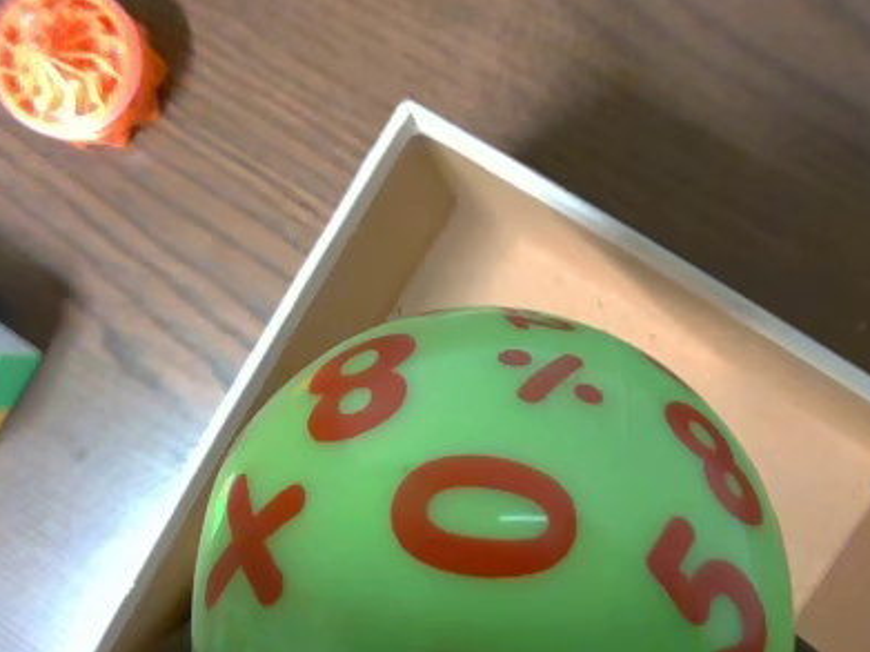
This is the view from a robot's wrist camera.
If horizontal pixel positions are counted from the image's left edge, is the orange toy's value smaller or larger than the gripper's?
(1) smaller (2) larger
Answer: 1
Which way, right or left in the image, would the orange toy be shoved if the green ball were pushed straight into it?
(1) right (2) left
Answer: 2
For an observer way out past the green ball and the orange toy, facing the camera, which would be the background object, the green ball or the orange toy?
(1) the green ball (2) the orange toy
Answer: 1
With y pointing up, when moving the mouse from the green ball to the orange toy, is the vertical offset positive or negative?
(1) positive (2) negative
Answer: 1
If the green ball and the orange toy were slid sideways until both sat on one line of sight from the camera, which would block the view of the other, the orange toy or the green ball?
(1) the green ball (2) the orange toy
Answer: 1
